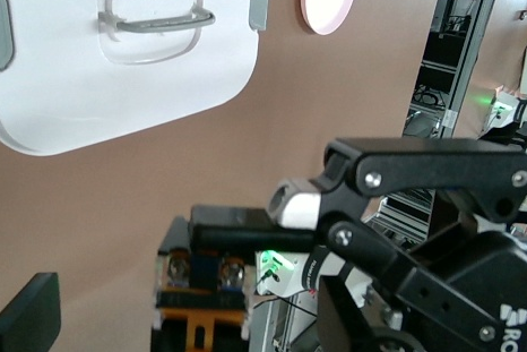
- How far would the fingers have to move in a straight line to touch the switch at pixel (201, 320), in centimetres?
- 1.0 cm
